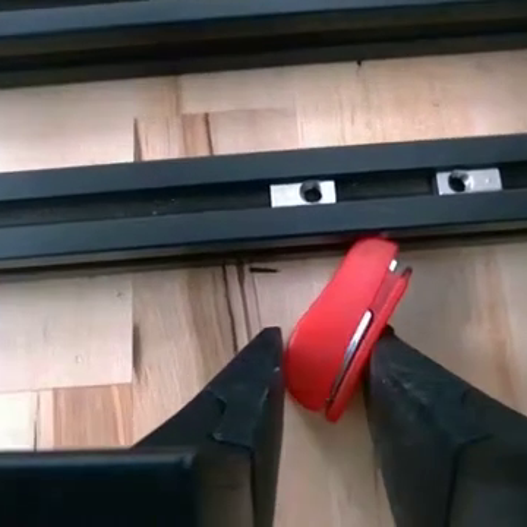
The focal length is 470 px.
What would the red stapler located at (346, 316) measure tip to tip? Answer: 41 millimetres.
How wide must the gripper open to fit around the red stapler located at (346, 316)? Answer: Best guess: 16 millimetres.
From where this photo was taken, how far away is the red stapler located at (346, 316)? Answer: Estimated at 100 millimetres.
